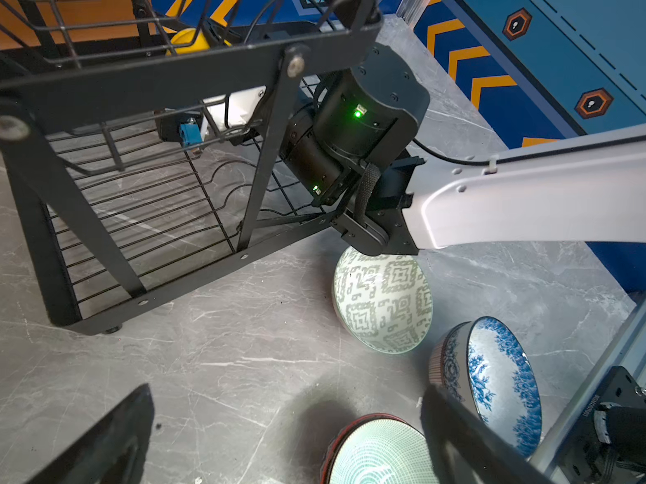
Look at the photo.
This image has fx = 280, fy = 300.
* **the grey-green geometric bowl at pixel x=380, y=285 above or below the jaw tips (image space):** above
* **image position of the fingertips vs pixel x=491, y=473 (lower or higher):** higher
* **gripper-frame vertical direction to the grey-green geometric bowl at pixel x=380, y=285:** down
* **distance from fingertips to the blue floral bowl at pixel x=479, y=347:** 330 millimeters
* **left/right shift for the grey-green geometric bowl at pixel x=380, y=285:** 120 millimeters right
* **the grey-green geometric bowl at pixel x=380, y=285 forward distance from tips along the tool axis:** 233 millimeters
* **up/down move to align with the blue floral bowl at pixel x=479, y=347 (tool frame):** 163 millimeters down
